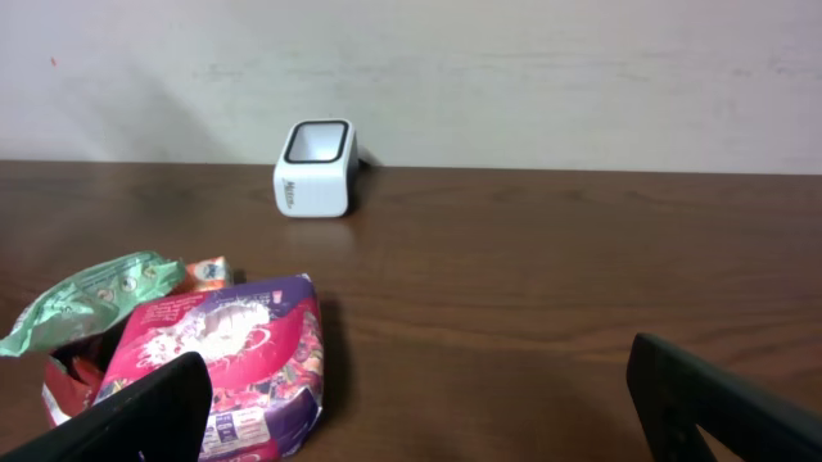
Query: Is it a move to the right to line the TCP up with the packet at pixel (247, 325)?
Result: no
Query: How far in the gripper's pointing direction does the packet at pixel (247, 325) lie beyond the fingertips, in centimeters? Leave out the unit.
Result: 14.2
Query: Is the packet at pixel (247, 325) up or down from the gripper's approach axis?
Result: down
